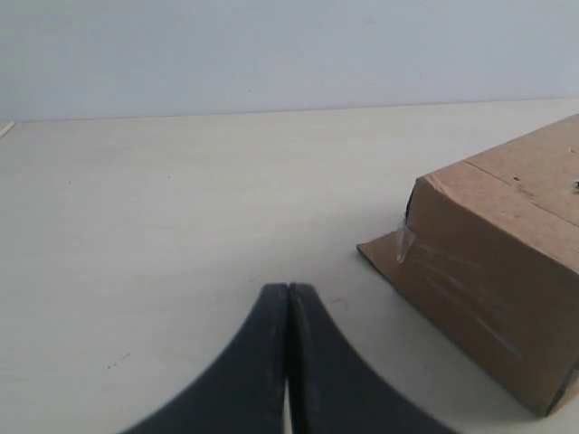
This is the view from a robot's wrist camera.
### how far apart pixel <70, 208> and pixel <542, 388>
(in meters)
0.446

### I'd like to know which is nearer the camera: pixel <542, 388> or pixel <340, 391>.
pixel <340, 391>

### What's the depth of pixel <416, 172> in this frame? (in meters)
0.520

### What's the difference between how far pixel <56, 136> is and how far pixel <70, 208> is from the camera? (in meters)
0.148

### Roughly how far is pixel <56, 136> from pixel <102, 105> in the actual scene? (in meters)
0.078

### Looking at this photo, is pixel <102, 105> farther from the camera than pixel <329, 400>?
yes

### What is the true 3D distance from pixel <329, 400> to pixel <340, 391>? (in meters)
0.004

